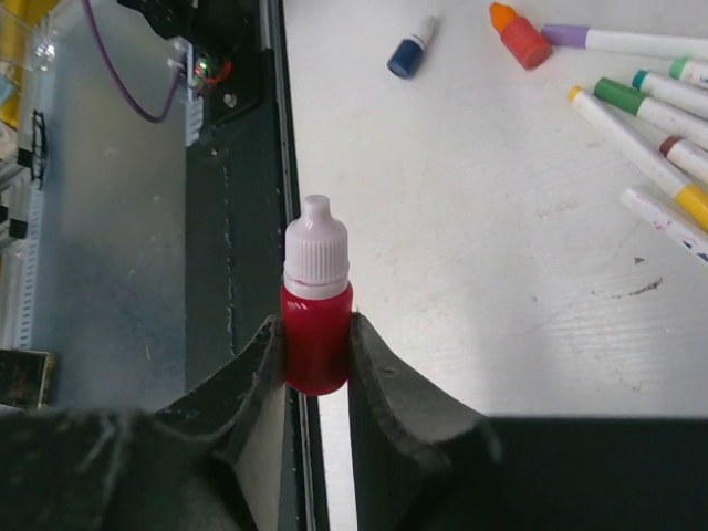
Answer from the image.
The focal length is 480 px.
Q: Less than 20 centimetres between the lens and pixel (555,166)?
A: No.
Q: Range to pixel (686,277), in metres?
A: Around 0.271 metres.
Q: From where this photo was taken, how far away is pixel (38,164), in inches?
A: Looks like 28.1 inches.
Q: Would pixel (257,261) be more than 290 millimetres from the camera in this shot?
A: Yes.
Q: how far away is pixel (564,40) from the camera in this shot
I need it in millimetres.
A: I'd say 327 millimetres.
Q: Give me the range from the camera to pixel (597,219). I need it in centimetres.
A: Estimated at 30.0 centimetres.
